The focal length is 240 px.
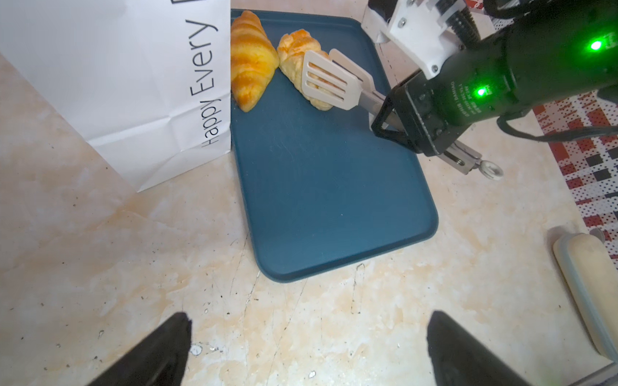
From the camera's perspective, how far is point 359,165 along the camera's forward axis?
0.357 metres

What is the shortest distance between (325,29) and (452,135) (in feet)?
1.038

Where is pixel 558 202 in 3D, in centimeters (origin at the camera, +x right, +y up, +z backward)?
(47.6, -1.6, -46.7)

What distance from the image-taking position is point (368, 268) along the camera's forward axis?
0.321 metres

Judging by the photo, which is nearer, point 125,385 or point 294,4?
point 125,385

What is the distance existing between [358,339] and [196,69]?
0.998 ft

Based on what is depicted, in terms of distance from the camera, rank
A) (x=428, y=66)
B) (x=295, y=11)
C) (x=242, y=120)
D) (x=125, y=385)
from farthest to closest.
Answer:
(x=295, y=11)
(x=242, y=120)
(x=428, y=66)
(x=125, y=385)

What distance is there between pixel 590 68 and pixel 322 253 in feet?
0.847

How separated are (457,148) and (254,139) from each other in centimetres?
23.4

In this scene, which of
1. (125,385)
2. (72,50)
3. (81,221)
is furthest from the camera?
(81,221)

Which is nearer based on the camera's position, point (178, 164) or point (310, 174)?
point (178, 164)

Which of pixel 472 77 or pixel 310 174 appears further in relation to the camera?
pixel 310 174

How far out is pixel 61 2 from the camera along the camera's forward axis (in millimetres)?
104

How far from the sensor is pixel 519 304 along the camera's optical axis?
371 mm

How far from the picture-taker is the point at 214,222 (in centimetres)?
28.5

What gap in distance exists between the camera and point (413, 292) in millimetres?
329

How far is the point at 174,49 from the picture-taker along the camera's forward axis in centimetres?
15.1

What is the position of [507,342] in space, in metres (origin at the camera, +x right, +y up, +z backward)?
(0.276, -0.195, -0.346)

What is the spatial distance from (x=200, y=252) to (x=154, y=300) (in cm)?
5.8

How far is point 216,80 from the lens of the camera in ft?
0.638

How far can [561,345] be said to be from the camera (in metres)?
0.371

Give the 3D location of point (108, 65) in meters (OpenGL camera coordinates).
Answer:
(-0.113, 0.067, -0.136)

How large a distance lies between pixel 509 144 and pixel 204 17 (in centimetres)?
56.3
